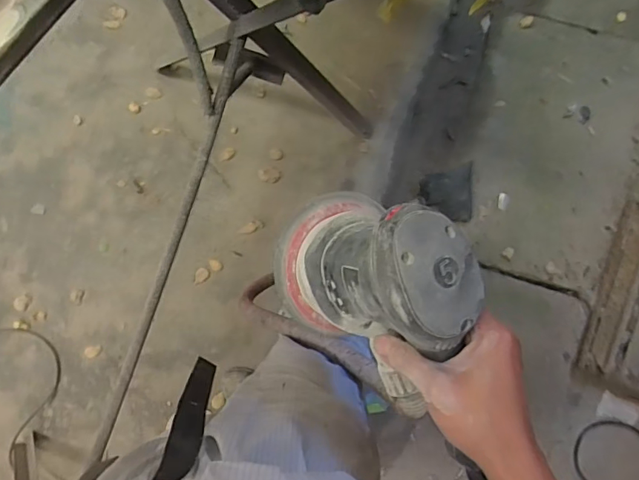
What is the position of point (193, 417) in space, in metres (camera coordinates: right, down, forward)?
(-0.129, 0.182, 0.470)

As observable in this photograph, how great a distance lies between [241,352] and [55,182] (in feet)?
2.288

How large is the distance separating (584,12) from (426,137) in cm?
69.9

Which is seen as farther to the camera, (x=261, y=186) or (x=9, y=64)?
(x=261, y=186)

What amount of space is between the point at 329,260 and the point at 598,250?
4.227ft

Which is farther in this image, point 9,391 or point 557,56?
point 557,56

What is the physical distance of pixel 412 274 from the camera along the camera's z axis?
0.992ft

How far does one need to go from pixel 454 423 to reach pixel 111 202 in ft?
3.938

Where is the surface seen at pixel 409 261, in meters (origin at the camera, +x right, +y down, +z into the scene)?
(0.060, 0.014, 0.304)

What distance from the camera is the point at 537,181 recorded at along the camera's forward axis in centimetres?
138.0

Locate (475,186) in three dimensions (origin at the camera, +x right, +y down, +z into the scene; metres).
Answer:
(0.489, -0.165, 1.431)

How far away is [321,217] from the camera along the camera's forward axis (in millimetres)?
444

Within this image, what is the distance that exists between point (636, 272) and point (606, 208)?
20.8 cm

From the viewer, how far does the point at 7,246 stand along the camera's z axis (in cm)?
126.1

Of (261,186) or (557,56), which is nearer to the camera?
(261,186)

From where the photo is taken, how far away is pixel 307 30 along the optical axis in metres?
1.379

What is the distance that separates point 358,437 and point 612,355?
1.158 meters

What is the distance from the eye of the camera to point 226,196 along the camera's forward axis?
1.313 m

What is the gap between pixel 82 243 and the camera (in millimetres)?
1269

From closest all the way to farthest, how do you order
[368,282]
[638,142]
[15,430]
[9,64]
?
[9,64] → [368,282] → [15,430] → [638,142]

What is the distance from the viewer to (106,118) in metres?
1.305

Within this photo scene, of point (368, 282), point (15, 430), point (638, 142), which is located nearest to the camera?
point (368, 282)

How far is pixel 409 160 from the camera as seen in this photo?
141.4cm
